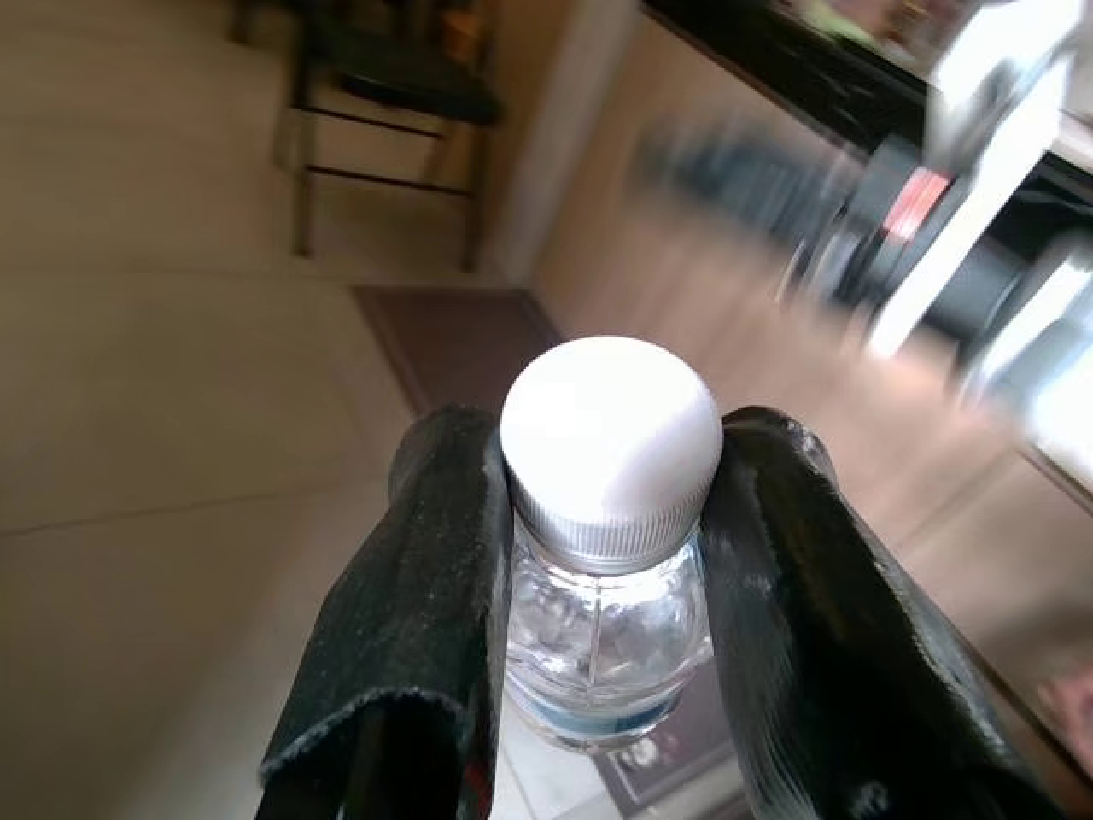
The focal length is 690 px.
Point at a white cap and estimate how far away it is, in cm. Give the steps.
Location: (608, 419)
Edges: (589, 337), (640, 567)
Apparent size = √((640 - 589)² + (567 - 337)²) = 236 px
Physical size ≈ 3.0 cm
Depth = focal length · physical size / apparent size = 690 · 3.0 / 236 = 8.8 cm
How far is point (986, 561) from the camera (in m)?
0.940
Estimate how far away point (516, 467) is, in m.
0.082
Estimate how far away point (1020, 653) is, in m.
0.925
